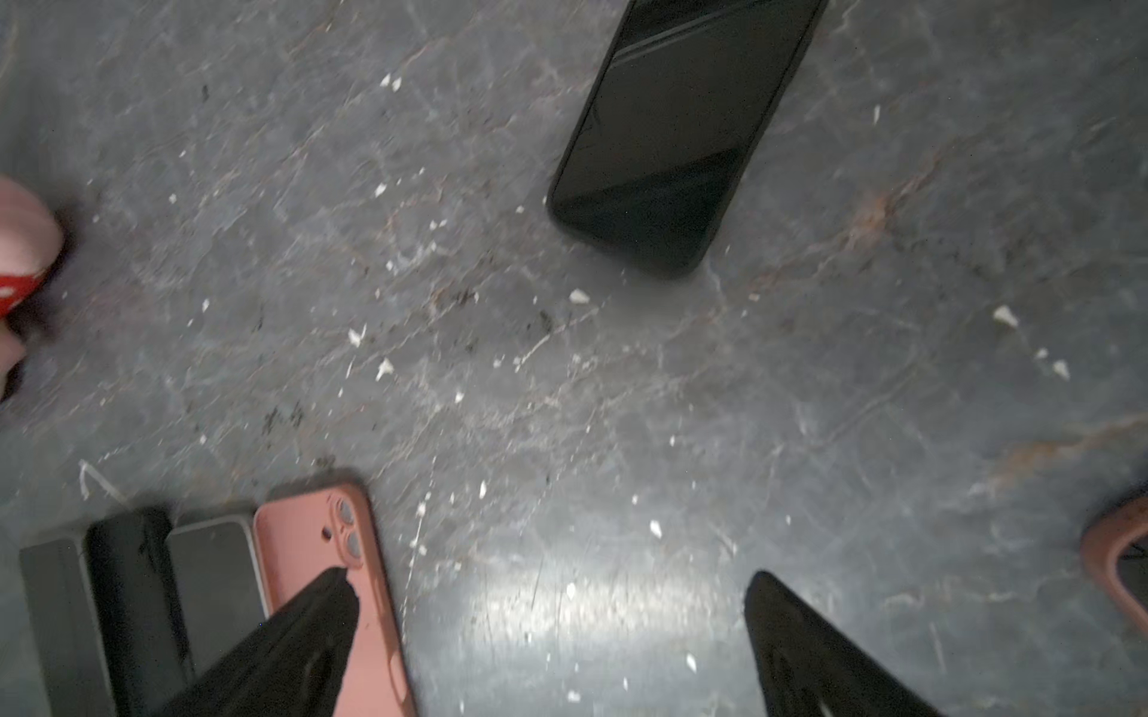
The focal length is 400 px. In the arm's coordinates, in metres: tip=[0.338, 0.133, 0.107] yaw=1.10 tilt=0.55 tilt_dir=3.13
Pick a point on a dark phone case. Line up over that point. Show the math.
Dark phone case: pixel (78, 628)
Going straight down, the gripper lands at: (608, 481)
Offset right in the image ≈ -0.365 m
Offset up in the image ≈ -0.122 m
Image right, in the arm's axes = (cos(yaw), sin(yaw)) = (cos(1.10), sin(1.10)) = (0.454, 0.891)
Image up, in the arm's axes = (-sin(yaw), cos(yaw)) = (-0.891, 0.454)
Move = offset right · image right + offset up · image up = -0.365 · (0.454, 0.891) + (-0.122) · (-0.891, 0.454) = (-0.057, -0.381) m
Goal = tip + move = (0.338, 0.133) + (-0.057, -0.381) = (0.281, -0.248) m
Distance to move = √((-0.057)² + (-0.381)²) = 0.385 m
Lined up to begin with (within 0.02 m)? 0.385 ≥ 0.02, so no
